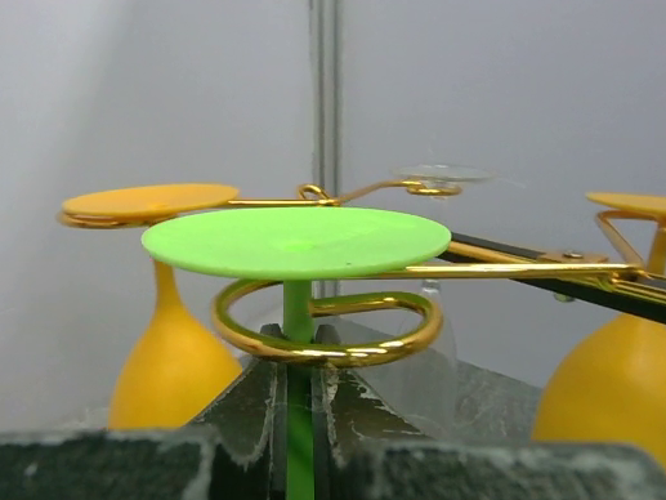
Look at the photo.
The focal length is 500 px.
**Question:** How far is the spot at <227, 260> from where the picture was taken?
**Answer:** 10.1 cm.

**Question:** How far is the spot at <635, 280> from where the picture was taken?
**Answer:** 15.7 cm.

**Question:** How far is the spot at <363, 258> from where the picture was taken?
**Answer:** 10.6 cm.

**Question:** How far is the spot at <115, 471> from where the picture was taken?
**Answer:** 3.1 cm.

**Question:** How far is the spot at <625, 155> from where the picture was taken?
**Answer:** 52.6 cm.

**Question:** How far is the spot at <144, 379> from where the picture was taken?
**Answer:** 21.9 cm.

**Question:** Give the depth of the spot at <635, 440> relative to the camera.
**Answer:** 24.0 cm.

